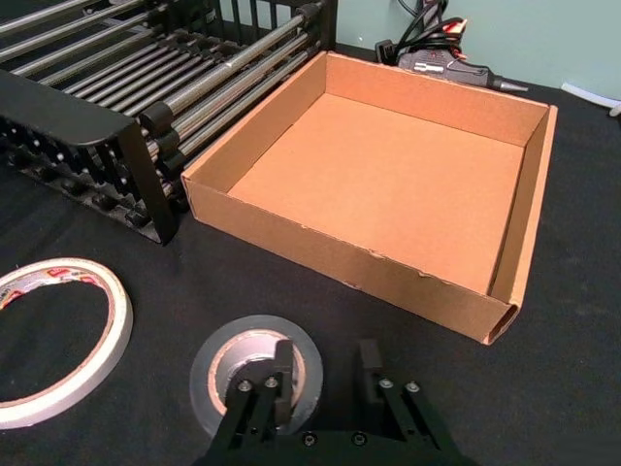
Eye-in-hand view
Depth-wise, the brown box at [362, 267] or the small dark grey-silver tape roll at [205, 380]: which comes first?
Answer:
The small dark grey-silver tape roll
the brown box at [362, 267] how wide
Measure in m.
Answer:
0.203 m
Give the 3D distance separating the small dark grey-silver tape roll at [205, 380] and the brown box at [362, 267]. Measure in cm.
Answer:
9.8 cm
